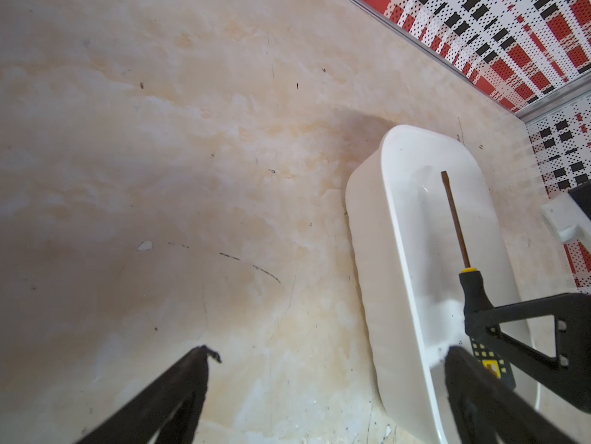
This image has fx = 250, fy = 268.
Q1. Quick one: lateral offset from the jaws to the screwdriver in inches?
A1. Right: 5.1 inches

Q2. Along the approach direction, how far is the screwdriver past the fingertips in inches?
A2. 3.6 inches

